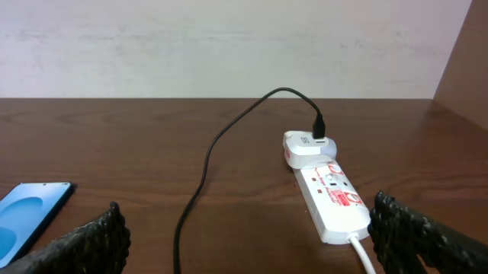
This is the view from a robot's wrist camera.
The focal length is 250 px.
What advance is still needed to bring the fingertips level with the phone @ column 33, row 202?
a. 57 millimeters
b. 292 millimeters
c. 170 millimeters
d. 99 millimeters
c.
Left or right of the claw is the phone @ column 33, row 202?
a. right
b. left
b.
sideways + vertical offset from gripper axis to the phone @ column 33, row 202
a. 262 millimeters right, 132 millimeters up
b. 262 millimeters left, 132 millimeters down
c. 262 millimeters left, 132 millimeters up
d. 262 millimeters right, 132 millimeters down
b.
